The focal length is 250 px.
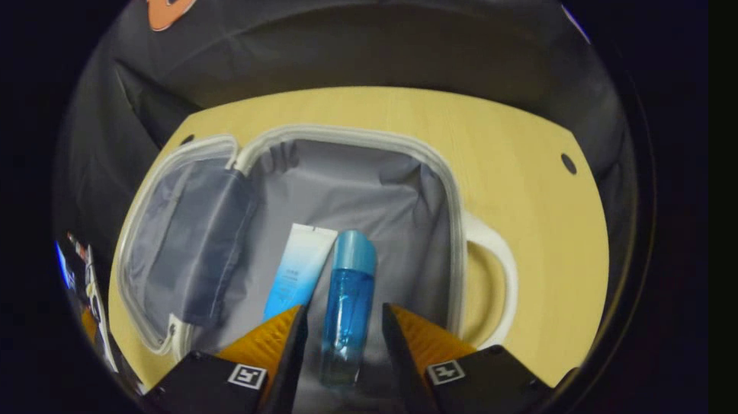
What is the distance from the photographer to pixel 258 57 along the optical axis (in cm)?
41.3

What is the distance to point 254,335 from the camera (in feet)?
0.293

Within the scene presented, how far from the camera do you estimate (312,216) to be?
0.877ft

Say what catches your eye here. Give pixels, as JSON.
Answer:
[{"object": "blue bottle", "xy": [348, 304]}, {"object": "tube", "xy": [300, 270]}, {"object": "open suitcase", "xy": [441, 175]}]

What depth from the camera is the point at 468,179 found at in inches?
12.80

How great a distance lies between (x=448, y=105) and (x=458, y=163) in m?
0.173

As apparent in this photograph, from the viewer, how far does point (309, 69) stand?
48.6 cm

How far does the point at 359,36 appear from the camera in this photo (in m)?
0.429

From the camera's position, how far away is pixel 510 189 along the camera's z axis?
316mm

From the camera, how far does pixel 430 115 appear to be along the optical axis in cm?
41.0

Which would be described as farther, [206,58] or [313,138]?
[206,58]

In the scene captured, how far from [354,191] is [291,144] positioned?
9.3cm

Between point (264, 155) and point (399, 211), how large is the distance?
169mm

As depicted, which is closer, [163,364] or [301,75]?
[163,364]

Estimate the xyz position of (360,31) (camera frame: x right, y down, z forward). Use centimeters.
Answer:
(-0.4, -43.5, 41.9)

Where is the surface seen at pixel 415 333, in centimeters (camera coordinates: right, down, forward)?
(2.3, 6.3, 9.7)

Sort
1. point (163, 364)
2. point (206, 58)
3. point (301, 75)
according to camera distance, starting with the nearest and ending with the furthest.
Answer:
point (163, 364) → point (206, 58) → point (301, 75)

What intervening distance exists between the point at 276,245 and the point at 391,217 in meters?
0.127
